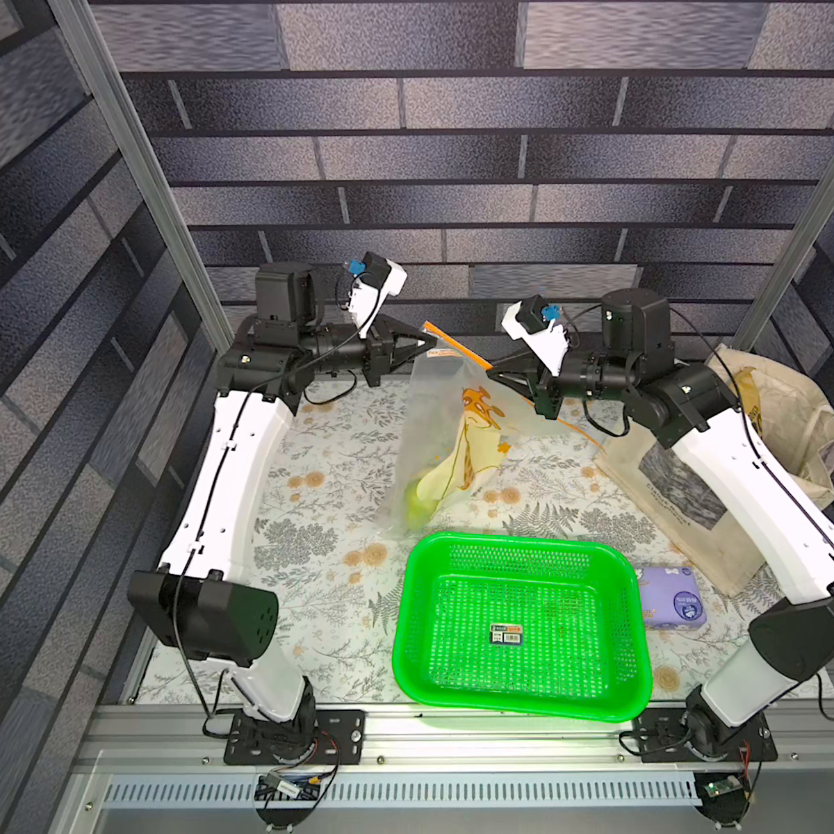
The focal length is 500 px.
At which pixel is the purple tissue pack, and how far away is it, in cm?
(673, 596), 82.8 cm
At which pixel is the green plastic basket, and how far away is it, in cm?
(552, 624), 86.2 cm
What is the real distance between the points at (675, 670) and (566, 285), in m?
0.754
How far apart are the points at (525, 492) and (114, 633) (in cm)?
75.5
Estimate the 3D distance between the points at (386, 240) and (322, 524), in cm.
57.6
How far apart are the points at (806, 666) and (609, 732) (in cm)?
40.6
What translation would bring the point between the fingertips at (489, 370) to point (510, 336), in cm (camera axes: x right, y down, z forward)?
1.8, -2.8, -9.6
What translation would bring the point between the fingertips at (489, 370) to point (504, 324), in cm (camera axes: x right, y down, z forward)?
1.1, -4.1, -10.1
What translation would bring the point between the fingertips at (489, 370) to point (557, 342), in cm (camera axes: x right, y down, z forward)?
7.1, -2.0, -10.1
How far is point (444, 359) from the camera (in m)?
0.685
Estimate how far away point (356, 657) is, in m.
0.830
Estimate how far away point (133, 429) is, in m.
0.858
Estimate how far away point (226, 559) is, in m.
0.443
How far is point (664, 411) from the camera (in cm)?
50.3
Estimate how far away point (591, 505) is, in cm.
101.0
